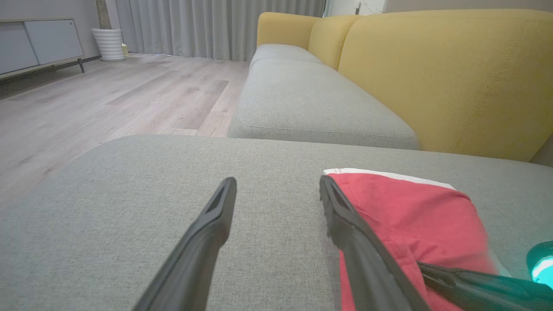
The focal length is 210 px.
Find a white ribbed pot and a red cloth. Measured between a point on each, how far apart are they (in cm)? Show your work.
White ribbed pot: pixel (108, 37), depth: about 248.0 cm
Red cloth: pixel (419, 215), depth: about 19.8 cm
Offset across the image: about 272.1 cm
Depth offset = 248.0 - 19.8 = 228.2 cm
Total distance = sqrt(offset across the image^2 + depth offset^2) = sqrt(272.1^2 + 228.2^2) = 355.1 cm
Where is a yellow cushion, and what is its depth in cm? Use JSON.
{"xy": [454, 66], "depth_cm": 56.1}
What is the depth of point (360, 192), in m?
0.205
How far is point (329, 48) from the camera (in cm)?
163.0
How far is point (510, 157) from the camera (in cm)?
56.7
